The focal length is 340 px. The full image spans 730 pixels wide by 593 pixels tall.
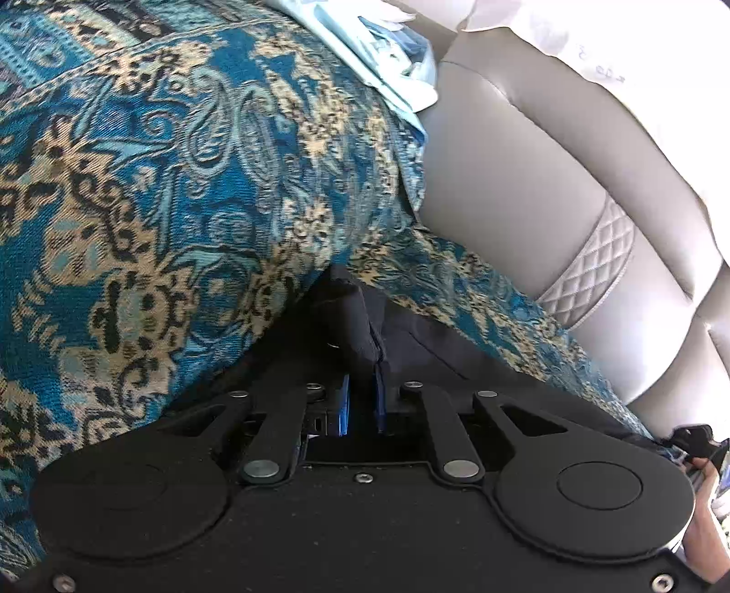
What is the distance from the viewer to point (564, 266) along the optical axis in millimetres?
445

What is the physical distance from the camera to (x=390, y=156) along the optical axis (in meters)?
0.377

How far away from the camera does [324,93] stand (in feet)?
0.837

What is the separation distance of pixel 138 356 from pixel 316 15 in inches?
15.21

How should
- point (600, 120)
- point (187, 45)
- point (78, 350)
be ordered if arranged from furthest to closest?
point (600, 120), point (187, 45), point (78, 350)

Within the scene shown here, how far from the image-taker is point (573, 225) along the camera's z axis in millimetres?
428

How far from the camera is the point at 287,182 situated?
200mm

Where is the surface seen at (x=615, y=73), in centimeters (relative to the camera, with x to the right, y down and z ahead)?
(41.9, -35.5, 36.1)

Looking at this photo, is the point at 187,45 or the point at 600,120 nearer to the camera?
the point at 187,45

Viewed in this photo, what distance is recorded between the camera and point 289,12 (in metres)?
0.280

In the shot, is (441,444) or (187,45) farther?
(187,45)

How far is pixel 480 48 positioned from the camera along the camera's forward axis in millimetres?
418

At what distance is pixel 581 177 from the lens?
1.386ft

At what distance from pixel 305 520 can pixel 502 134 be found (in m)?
0.509

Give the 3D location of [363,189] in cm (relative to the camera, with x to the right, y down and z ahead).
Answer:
(0.0, -9.1, 31.0)

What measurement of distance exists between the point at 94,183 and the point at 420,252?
341 mm

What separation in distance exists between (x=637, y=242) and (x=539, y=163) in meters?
0.221

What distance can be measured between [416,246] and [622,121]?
41.3cm

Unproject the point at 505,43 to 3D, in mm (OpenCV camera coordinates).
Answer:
(222, -381, 397)

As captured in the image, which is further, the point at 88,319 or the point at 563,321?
the point at 563,321

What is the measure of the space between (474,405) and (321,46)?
36.7cm

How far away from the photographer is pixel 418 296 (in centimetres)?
33.8

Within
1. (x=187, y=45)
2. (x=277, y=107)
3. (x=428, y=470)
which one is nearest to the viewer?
(x=428, y=470)
